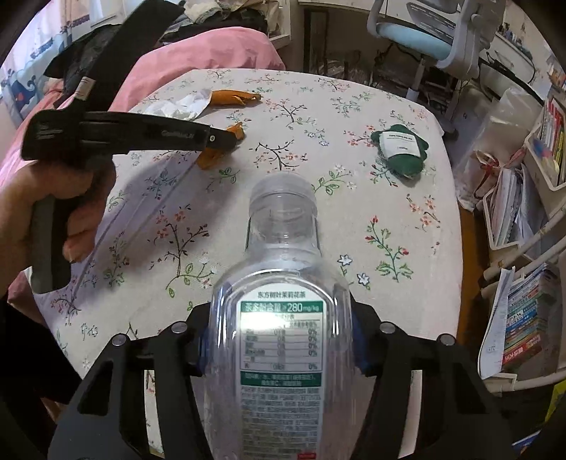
From the bottle label at pixel 281,318, how far is point 204,264 in cm? No need to be exact. Format: JSON

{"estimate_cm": 8}

Is point 109,315 less than 6 centimeters out from the lens? Format: JSON

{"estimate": false}

When you look at this picture and think about how far things are from the camera, which would you say is nearer, point 219,100 or point 212,385? Format: JSON

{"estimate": "point 212,385"}

